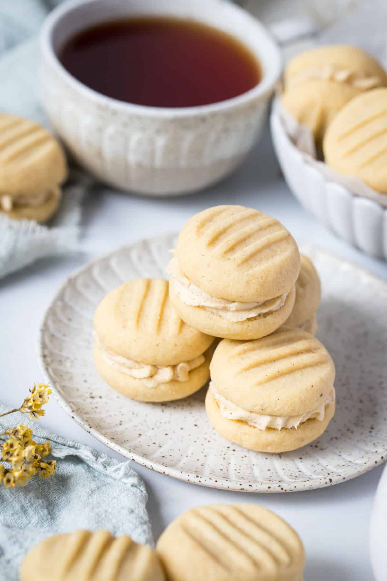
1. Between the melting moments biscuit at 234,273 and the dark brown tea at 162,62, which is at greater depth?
the dark brown tea
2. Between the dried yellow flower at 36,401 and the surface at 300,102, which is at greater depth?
the surface at 300,102
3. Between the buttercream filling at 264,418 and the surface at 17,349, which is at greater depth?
the surface at 17,349
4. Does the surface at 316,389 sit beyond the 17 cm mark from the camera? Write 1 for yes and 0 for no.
1
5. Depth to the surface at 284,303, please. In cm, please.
about 33.9 cm
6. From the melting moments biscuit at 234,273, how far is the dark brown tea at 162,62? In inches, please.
about 7.4 in
